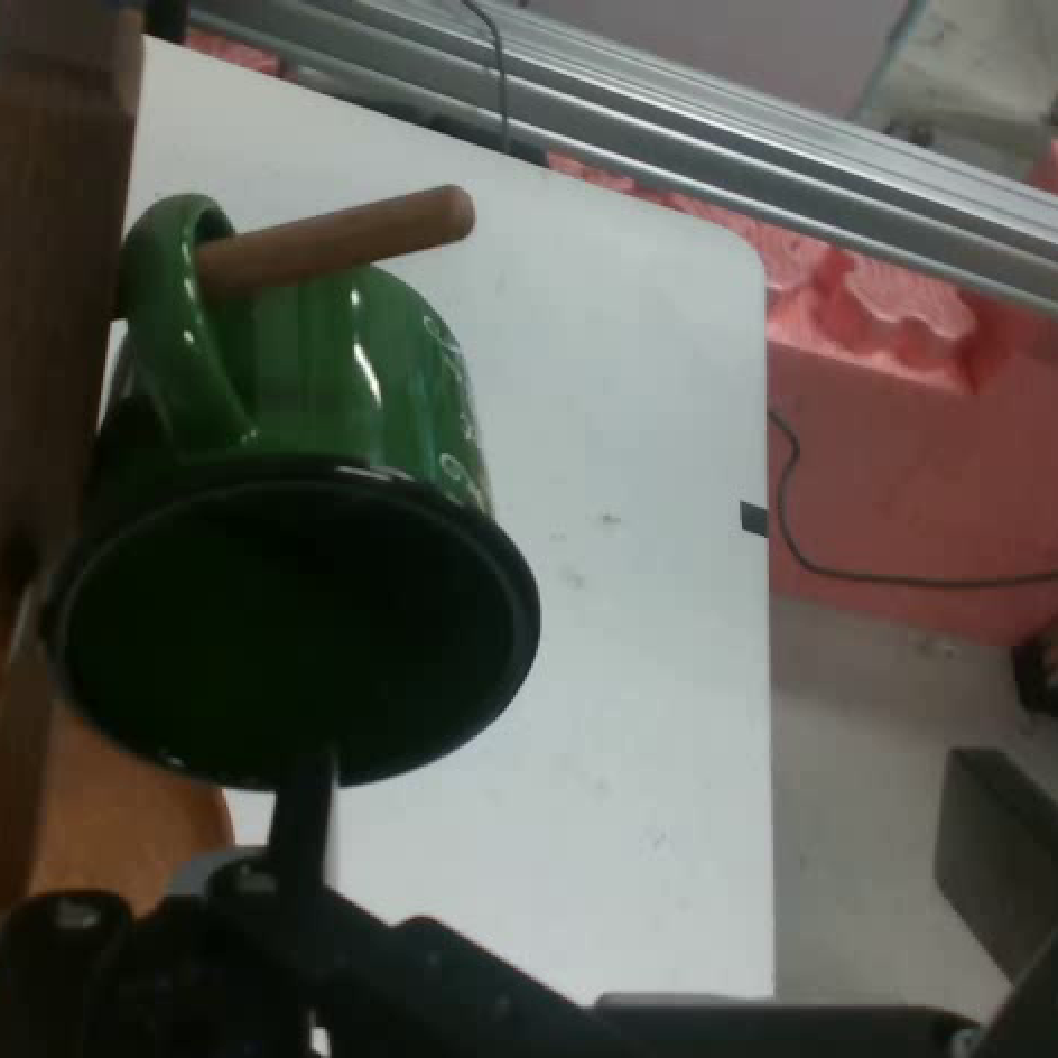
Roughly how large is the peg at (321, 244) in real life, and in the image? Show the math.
Actual size ≈ 4.5 cm
Edges: (203, 274), (473, 207)
Size in pixels = √((473 - 203)² + (274 - 207)²) = 278 px
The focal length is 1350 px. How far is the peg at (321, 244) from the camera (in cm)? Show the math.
Distance from the camera = focal length · actual size / size in pixels = 1350 · 4.5 / 278 = 21.9 cm
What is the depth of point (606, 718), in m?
0.550
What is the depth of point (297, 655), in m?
0.296
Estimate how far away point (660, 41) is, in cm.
107.8
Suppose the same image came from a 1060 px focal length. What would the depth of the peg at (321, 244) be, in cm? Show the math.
Distance from the camera = focal length · actual size / size in pixels = 1060 · 4.5 / 278 = 17.2 cm
